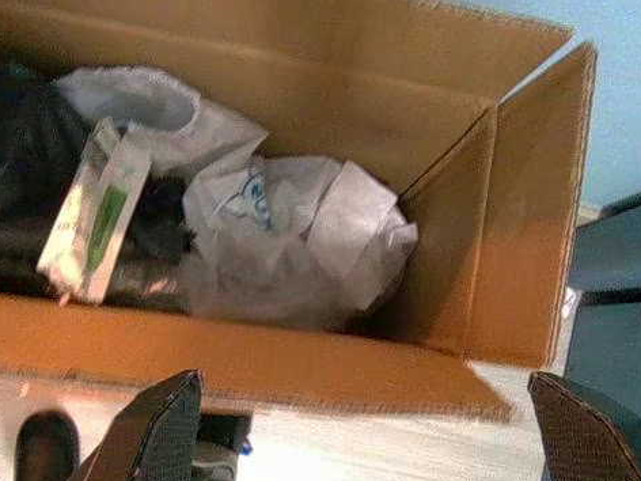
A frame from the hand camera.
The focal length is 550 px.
the flat white-and-green packet physical width = 5.0 cm
